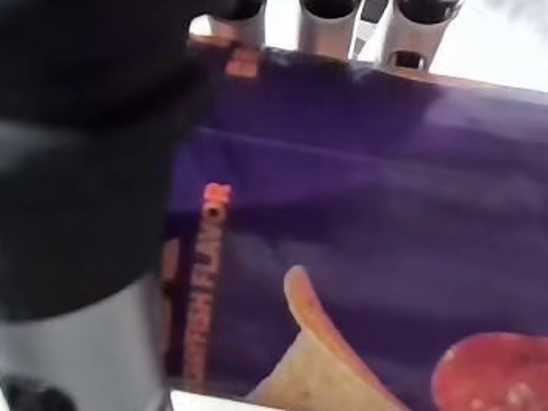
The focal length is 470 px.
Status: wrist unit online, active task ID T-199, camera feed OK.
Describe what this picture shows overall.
A glossy purple package fills most of the view, with orange lettering, a curved golden chip and something round and red printed on it. A blurry black and grey part, probably of the gripper, covers the left side, and silver pieces with dark ends show along the top. The background is very bright white.
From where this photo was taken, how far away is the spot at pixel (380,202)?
8.2 cm
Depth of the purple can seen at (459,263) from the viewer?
8.3 cm
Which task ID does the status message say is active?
T-199
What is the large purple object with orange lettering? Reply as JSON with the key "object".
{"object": "snack package"}
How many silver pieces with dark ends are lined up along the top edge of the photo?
There are three.
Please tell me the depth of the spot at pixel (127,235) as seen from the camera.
6.0 cm
